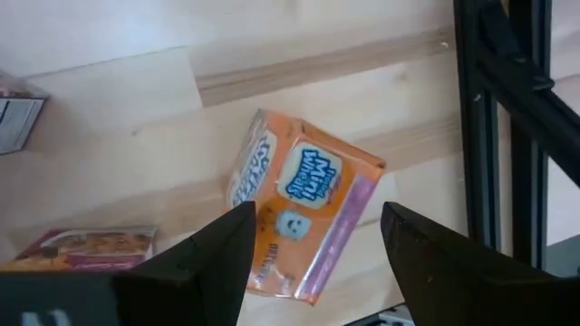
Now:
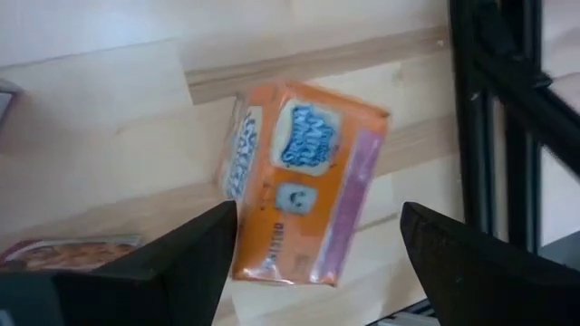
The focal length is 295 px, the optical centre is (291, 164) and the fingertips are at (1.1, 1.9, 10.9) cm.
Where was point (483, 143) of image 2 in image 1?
[486, 143]
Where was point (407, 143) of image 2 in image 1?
[411, 142]
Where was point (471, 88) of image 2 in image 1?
[475, 89]
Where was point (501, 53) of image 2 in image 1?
[503, 55]
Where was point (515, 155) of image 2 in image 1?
[519, 156]
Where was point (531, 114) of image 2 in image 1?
[529, 117]
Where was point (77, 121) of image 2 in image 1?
[98, 124]
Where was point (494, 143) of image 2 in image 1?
[498, 142]
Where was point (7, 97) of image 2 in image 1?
[40, 102]
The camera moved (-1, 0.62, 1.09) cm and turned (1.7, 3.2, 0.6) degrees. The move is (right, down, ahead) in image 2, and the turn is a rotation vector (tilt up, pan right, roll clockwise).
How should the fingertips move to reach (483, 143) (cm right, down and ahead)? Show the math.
Match in image 1: (486, 143)
Lens distortion: small
With the camera's turn undone = (486, 143) rotated by (-1.7, -3.2, -0.6) degrees = (463, 150)
Parallax in x = 463 - 483 = -20 px
Pixels from centre = 463 - 291 = 172 px
Depth = (focal length * move right - pixels from centre * move ahead) / parallax = (295 * (-1) - 172 * 1.09) / (-20) = (-295 - 187.48) / (-20) = -482.48 / (-20) = 24.1 cm
Right of the camera ≈ 15.9 cm
Down from the camera ≈ -1.7 cm
Offset = (right, down, depth) - fingertips = (15.9, -1.7, 24.1) - (1.1, 1.9, 10.9) = (14.8, -3.6, 13.2) cm
Would closing now pinch that exact spot? no
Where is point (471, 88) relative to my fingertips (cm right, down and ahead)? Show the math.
Match in image 1: (475, 89)
Lens distortion: small
With the camera's turn undone = (475, 89) rotated by (-1.7, -3.2, -0.6) degrees = (451, 99)
Parallax in x = 451 - 471 = -20 px
Pixels from centre = 451 - 291 = 160 px
Depth = (focal length * move right - pixels from centre * move ahead) / parallax = (295 * (-1) - 160 * 1.09) / (-20) = (-295 - 174.4) / (-20) = -469.4 / (-20) = 23.5 cm
Right of the camera ≈ 14.6 cm
Down from the camera ≈ -6.1 cm
Offset = (right, down, depth) - fingertips = (14.6, -6.1, 23.5) - (1.1, 1.9, 10.9) = (13.5, -8.0, 12.6) cm
Would closing now pinch that exact spot? no
